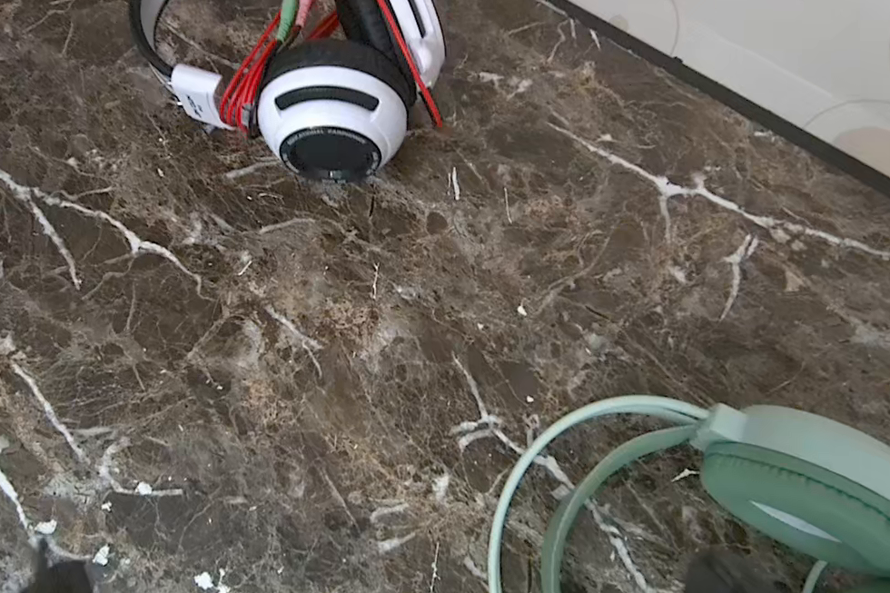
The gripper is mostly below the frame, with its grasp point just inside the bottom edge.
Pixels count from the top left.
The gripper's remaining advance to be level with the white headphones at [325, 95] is 31.1 cm.
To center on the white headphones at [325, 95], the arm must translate left.
